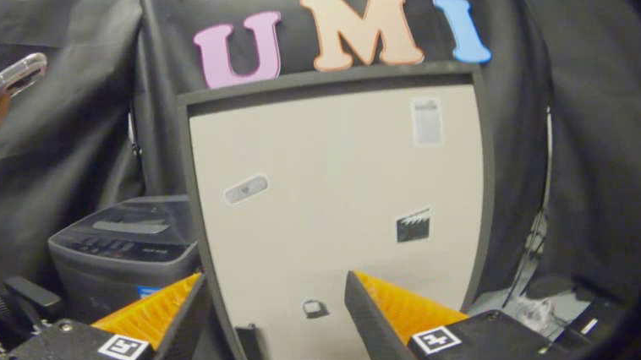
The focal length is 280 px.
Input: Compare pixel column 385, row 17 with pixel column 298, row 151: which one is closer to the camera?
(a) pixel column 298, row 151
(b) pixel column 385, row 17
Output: (a)
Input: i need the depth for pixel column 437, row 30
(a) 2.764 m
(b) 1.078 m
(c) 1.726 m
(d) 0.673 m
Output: (d)
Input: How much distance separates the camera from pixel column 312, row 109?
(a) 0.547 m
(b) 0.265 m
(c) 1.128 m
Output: (b)
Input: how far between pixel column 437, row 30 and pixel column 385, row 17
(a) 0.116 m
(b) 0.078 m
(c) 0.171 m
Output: (c)
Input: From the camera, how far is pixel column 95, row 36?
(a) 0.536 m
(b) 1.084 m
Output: (a)
